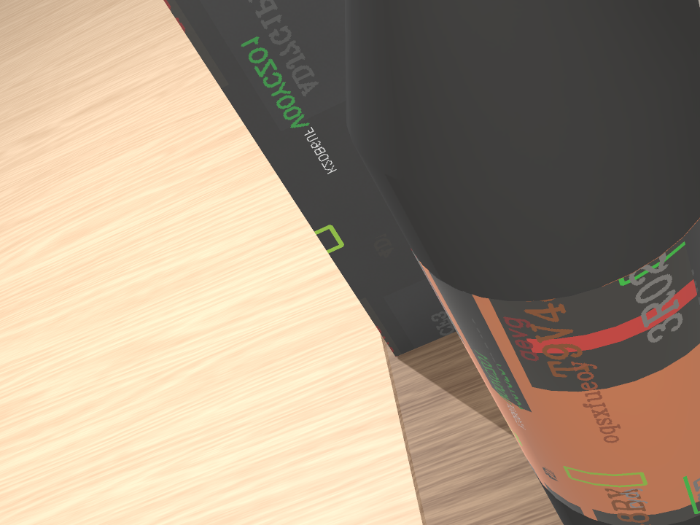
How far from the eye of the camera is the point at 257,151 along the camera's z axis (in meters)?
1.823

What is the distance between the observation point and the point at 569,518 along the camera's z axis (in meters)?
0.286

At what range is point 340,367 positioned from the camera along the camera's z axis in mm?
1349

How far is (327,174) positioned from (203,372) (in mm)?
1184

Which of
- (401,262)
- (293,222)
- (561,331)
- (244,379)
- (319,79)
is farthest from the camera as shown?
(293,222)

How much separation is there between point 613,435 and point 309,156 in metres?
0.146

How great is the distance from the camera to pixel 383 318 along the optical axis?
1.239 feet

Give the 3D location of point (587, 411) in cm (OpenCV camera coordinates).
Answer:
(5.8, 3.7, 22.0)

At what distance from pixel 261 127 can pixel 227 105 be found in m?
1.732

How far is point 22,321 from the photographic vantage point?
1771mm

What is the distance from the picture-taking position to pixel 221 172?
5.992 feet

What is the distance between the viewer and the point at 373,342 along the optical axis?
1354 millimetres

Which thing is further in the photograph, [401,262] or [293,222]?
[293,222]

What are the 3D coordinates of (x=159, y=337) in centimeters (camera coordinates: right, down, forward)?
(-33.4, 13.2, 156.7)

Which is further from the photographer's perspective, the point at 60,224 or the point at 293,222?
the point at 60,224

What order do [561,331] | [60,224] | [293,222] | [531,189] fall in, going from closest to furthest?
[531,189]
[561,331]
[293,222]
[60,224]

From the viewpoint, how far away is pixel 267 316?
1.487 metres

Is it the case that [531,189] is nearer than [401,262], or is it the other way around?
[531,189]

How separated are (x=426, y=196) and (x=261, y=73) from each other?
0.432 feet

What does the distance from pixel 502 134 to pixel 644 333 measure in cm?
6.6

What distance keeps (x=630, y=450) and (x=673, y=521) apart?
0.143ft

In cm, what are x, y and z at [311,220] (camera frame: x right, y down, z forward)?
(-1.4, -1.6, 33.6)

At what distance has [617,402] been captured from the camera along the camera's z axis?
0.215 m
